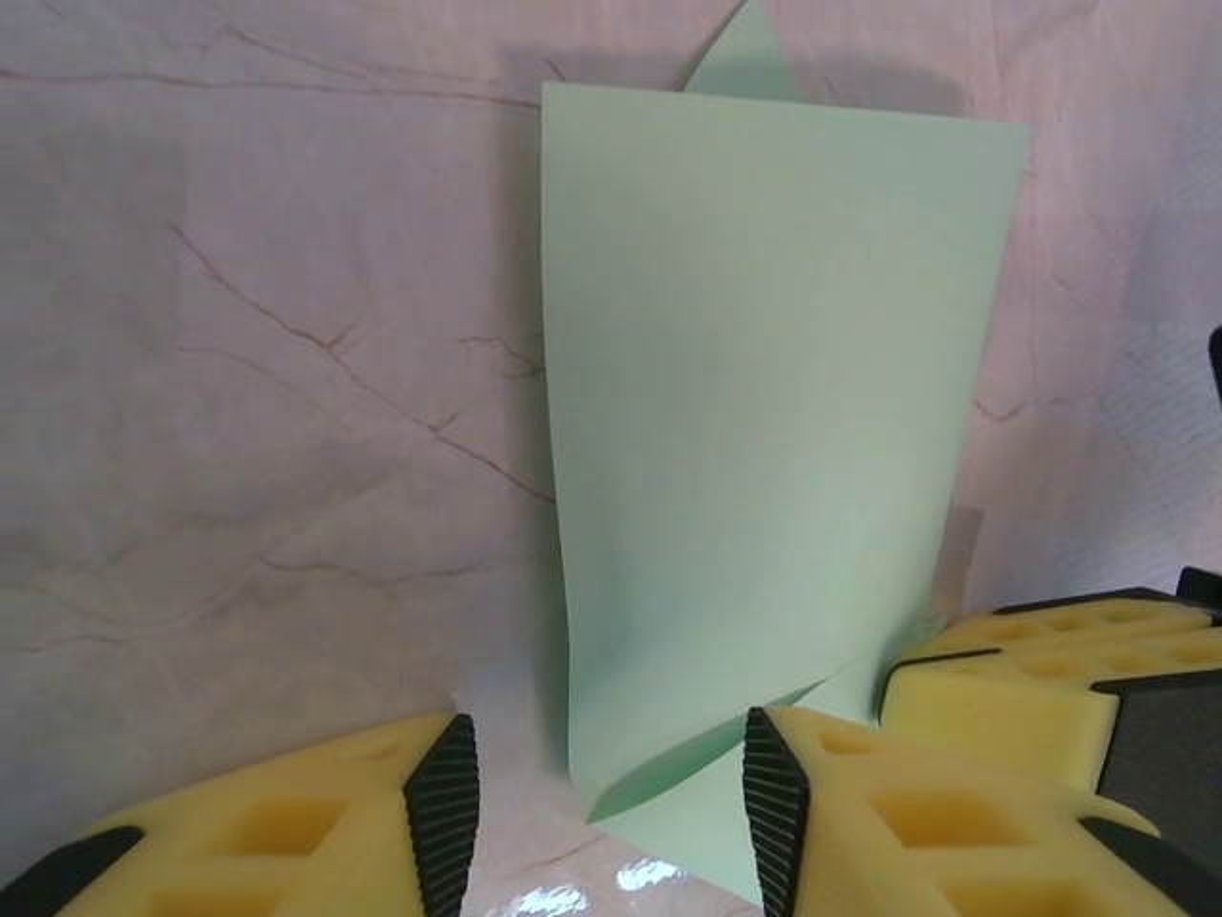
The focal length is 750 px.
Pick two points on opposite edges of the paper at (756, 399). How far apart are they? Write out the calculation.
Actual span ≈ 12.4 cm
Opposite edges: (709, 879), (786, 103)
Apparent span = √((786 − 709)² + (879 − 103)²) = 780 px
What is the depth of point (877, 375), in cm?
12.5
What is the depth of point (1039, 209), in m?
0.15
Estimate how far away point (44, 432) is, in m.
0.06
